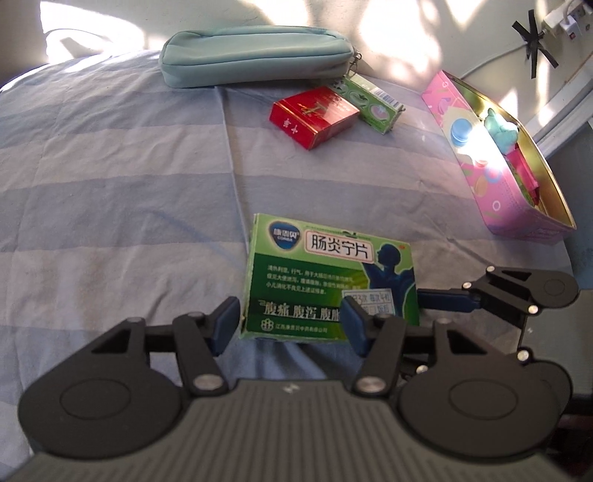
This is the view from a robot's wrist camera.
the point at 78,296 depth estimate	146 mm
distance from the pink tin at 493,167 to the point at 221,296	361 mm
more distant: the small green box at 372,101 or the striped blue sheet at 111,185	the small green box
